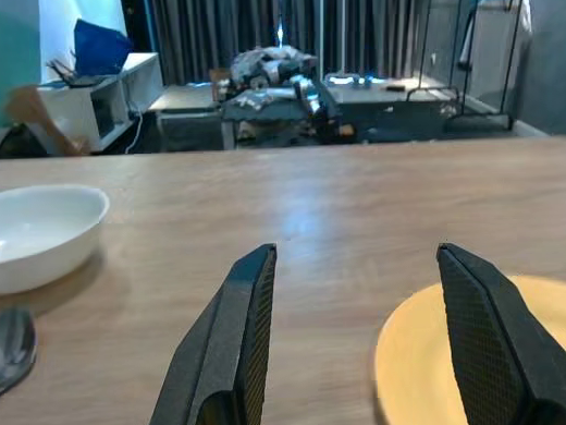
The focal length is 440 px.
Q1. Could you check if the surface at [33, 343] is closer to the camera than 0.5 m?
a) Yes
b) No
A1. a

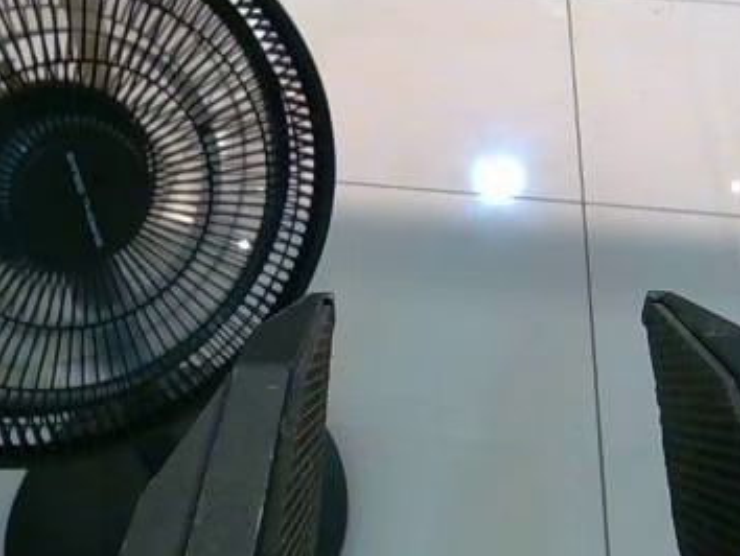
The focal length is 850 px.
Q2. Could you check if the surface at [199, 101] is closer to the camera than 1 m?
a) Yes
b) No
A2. a

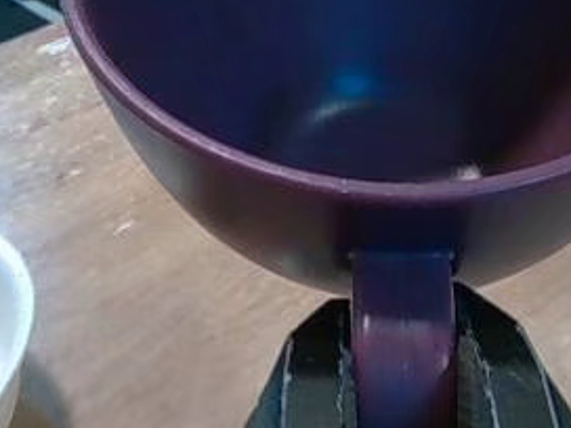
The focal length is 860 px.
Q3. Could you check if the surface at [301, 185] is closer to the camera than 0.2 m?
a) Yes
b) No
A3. a

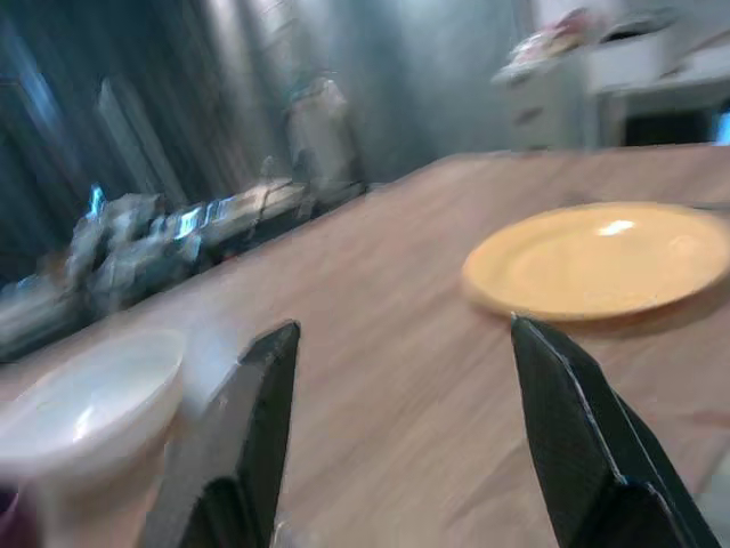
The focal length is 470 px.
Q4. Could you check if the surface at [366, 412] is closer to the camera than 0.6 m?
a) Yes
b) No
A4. a

